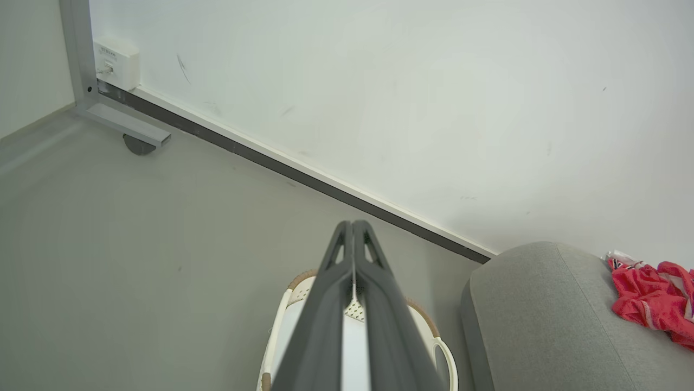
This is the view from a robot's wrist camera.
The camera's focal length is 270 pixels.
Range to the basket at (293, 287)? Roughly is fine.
Roughly 42 cm from the viewpoint.

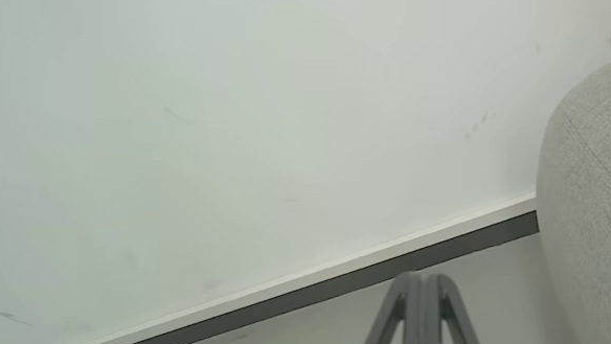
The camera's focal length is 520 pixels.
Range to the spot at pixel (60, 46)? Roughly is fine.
Roughly 72 cm from the viewpoint.

